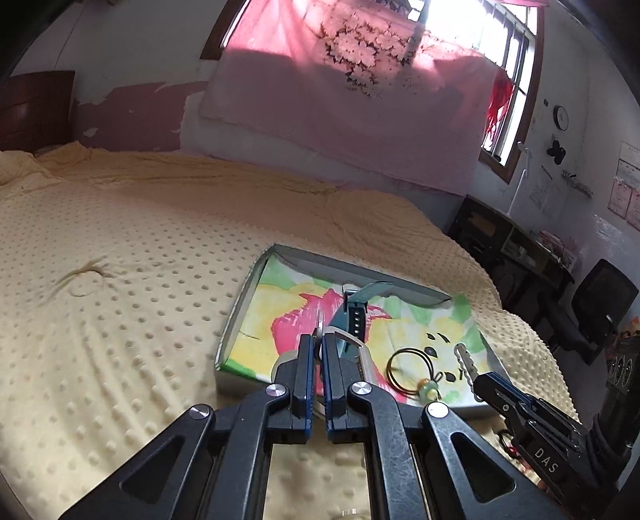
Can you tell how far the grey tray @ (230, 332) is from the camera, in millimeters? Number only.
208

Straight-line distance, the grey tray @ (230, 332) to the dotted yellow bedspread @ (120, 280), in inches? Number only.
6.3

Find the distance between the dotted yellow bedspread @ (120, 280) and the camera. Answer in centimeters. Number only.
22.1

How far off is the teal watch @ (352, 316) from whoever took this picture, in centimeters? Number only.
22.6

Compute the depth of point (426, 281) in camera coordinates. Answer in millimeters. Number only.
557

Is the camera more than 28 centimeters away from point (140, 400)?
no

